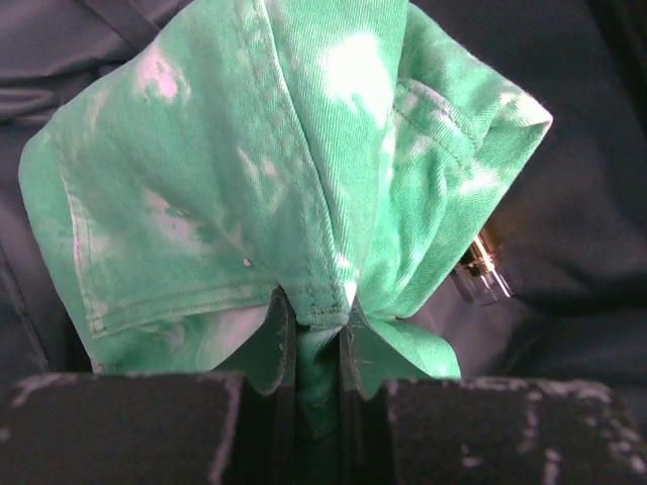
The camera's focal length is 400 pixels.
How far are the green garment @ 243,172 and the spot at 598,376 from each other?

approximately 9.1 inches

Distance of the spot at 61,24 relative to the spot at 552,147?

approximately 12.6 inches

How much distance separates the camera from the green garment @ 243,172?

approximately 4.4 inches

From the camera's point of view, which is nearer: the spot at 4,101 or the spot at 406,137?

the spot at 406,137

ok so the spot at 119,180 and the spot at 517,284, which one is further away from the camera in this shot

the spot at 517,284

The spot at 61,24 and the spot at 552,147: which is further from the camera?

the spot at 61,24

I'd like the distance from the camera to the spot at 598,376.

approximately 8.7 inches

